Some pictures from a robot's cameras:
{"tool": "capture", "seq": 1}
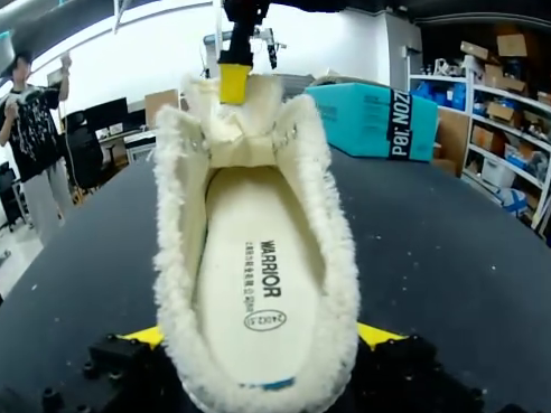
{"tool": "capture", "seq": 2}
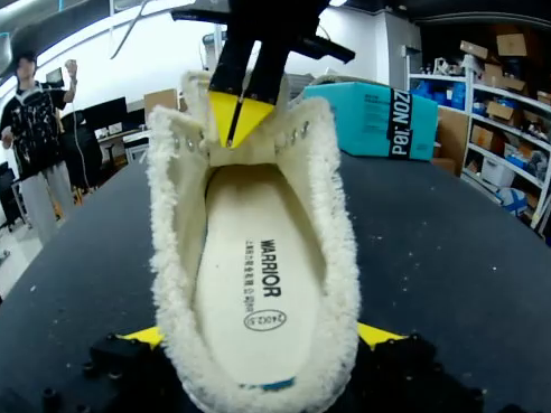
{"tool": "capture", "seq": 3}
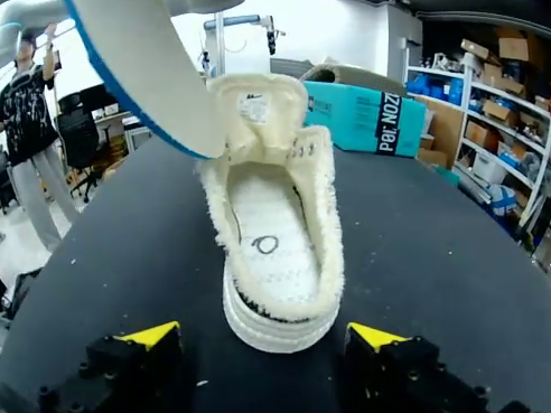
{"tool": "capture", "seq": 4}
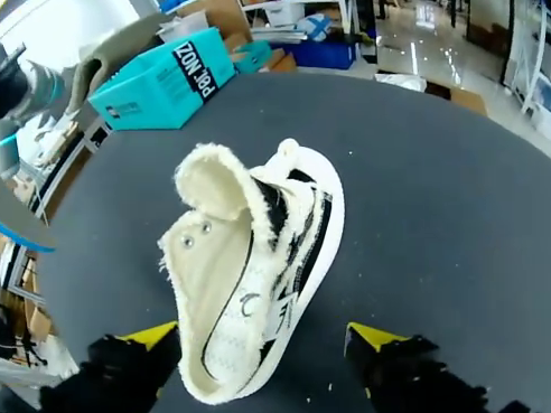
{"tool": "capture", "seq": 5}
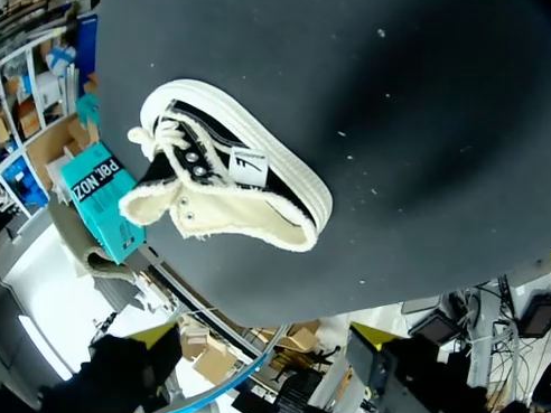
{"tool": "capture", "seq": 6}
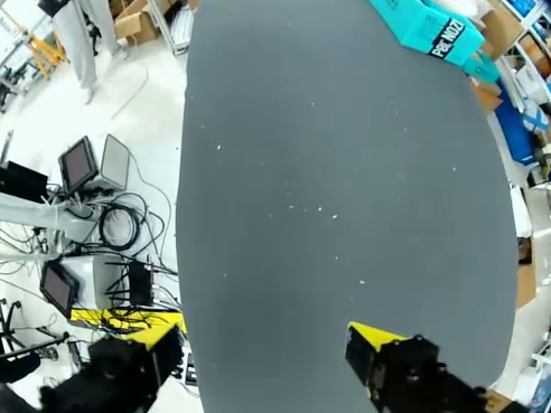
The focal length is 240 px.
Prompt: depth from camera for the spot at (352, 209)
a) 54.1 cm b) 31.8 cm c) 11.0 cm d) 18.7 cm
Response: b

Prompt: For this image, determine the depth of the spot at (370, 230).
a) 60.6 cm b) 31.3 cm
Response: b

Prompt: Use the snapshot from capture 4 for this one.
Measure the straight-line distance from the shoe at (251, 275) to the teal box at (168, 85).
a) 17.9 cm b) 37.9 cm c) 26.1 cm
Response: b

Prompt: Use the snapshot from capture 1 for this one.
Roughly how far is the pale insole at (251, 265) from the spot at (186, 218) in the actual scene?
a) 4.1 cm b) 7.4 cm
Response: a

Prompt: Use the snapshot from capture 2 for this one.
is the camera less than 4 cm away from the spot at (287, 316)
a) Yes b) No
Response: b

